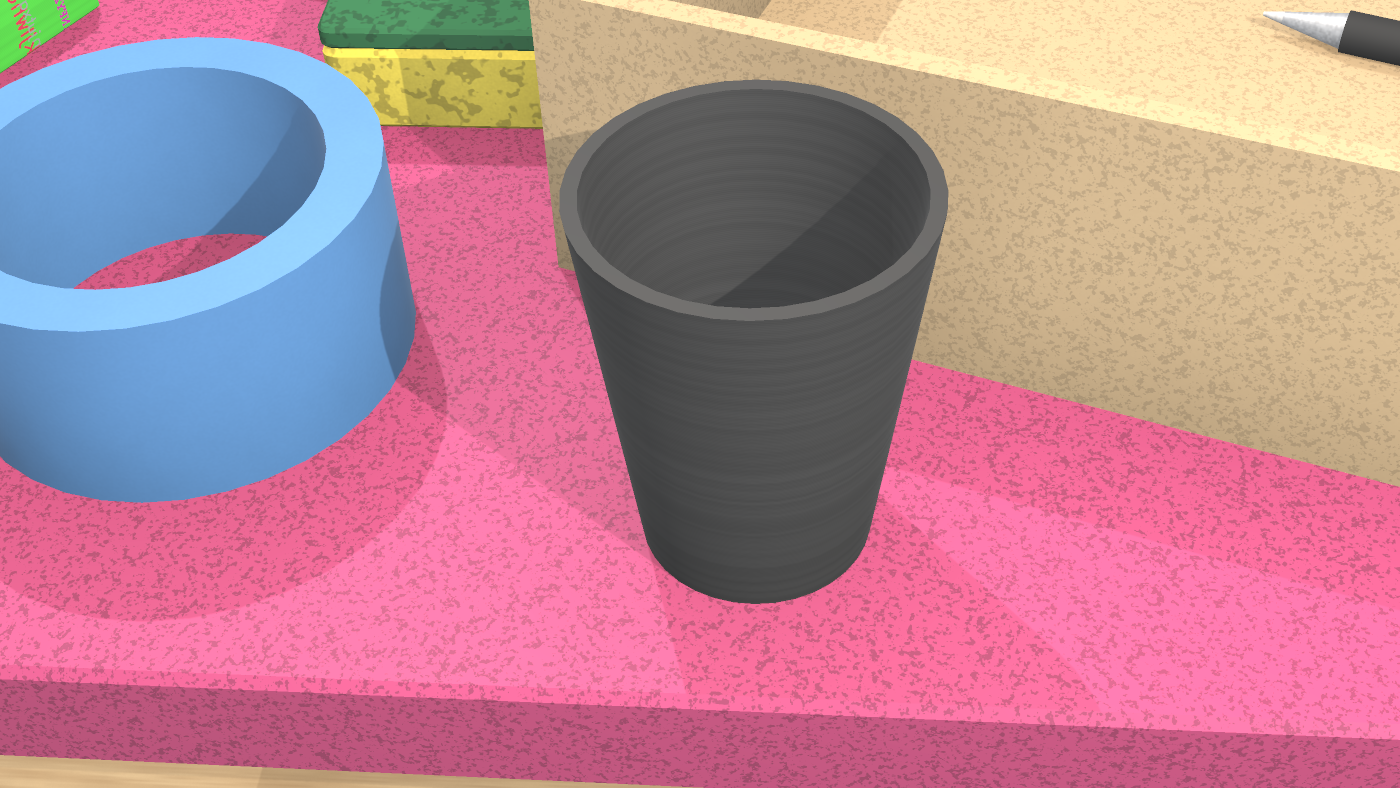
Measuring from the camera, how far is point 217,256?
1.384 feet

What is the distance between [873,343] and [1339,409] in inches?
4.59

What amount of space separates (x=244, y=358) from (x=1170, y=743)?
191 millimetres

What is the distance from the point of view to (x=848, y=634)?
0.335 meters

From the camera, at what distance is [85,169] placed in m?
0.403

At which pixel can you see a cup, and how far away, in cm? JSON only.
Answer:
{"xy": [766, 388], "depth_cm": 29.0}

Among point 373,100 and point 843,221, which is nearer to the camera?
point 843,221

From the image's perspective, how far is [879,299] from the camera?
28.2 centimetres

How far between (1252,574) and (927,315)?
8.6 cm

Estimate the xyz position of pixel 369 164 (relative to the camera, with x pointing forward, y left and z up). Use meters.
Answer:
(0.366, 0.069, 0.048)

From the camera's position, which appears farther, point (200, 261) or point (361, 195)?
point (200, 261)

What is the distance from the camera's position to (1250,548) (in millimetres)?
348

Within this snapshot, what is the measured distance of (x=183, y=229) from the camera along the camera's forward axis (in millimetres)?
425

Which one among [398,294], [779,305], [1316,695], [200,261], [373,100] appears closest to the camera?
[1316,695]

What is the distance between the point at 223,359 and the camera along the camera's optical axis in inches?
13.55

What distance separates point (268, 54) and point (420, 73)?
54 mm

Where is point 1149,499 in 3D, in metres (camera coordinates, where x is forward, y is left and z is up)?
(0.358, -0.091, -0.021)

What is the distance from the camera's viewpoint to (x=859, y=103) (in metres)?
0.317
